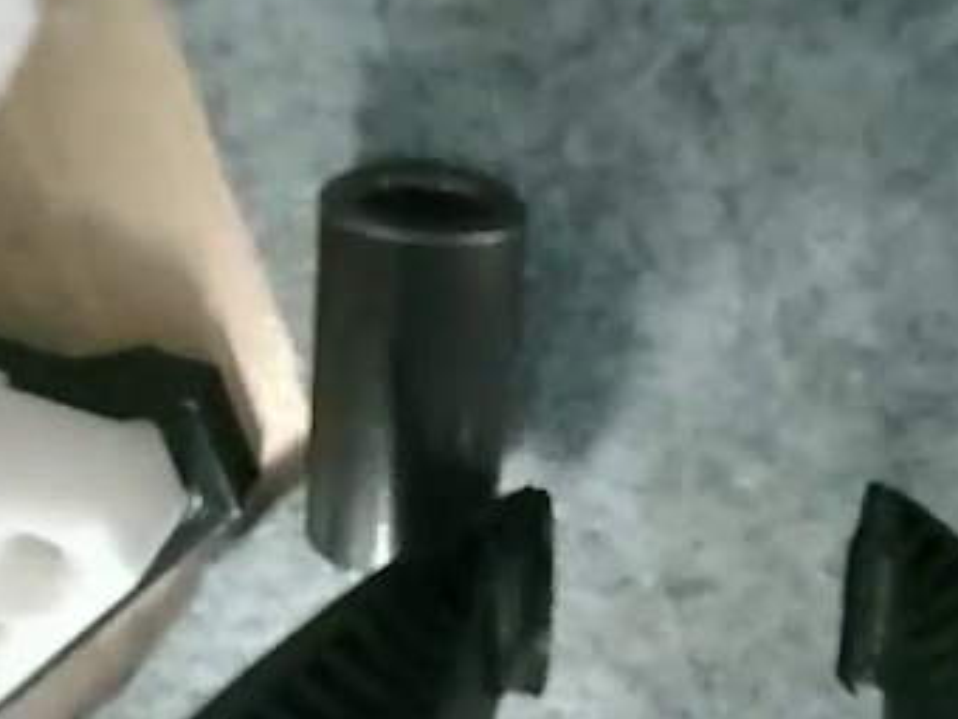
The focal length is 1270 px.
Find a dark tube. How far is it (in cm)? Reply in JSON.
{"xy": [424, 238], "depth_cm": 10.4}
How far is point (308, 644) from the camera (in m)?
0.099
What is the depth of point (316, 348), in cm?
11.1
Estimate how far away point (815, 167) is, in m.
0.113
